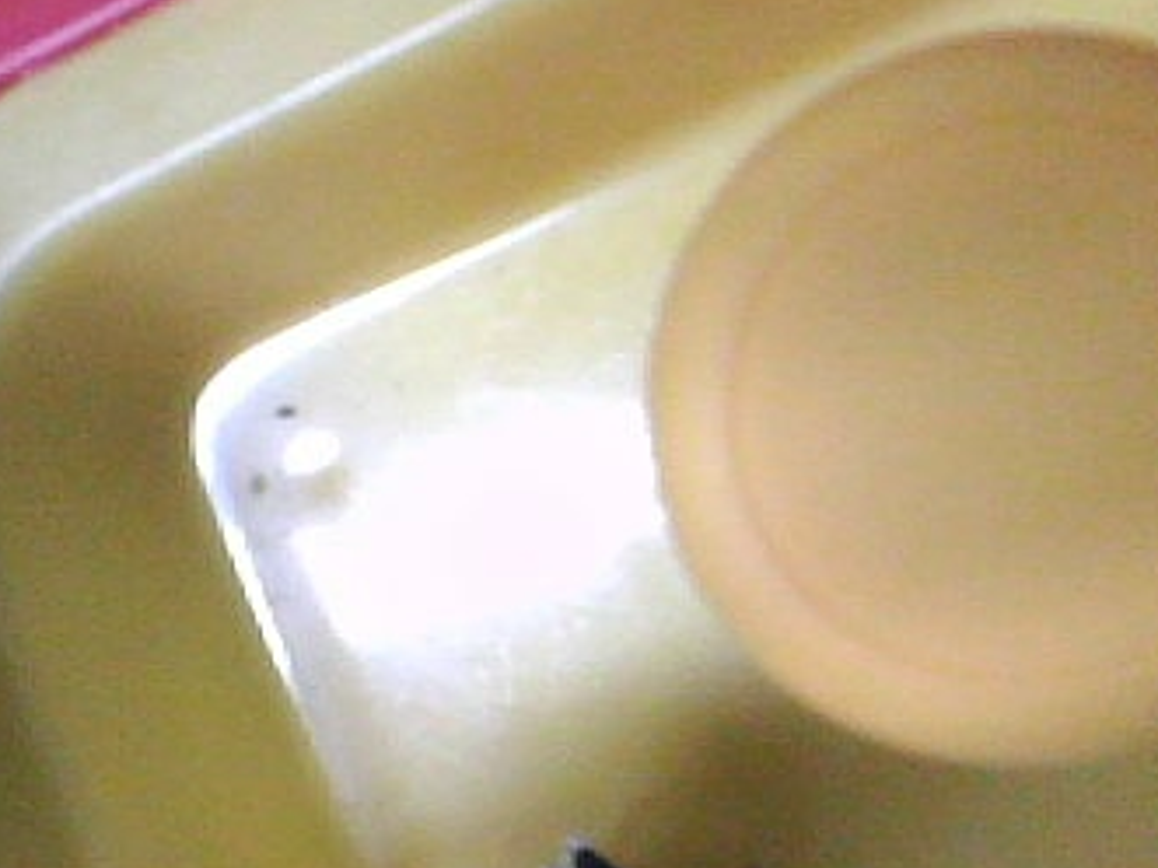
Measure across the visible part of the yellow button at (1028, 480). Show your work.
Physical size ≈ 3.9 cm
Opposite edges: (1028, 33), (1028, 761)
Apparent size = 761 - 33 = 728 px
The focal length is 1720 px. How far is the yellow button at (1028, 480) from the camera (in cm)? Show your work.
Distance = focal length * physical size / apparent size = 1720 * 3.9 / 728 = 9.2 cm
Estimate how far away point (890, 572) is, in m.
0.093
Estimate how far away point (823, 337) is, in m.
0.093
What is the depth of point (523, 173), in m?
0.168
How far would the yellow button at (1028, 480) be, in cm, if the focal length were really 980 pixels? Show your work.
Distance = focal length * physical size / apparent size = 980 * 3.9 / 728 = 5.2 cm
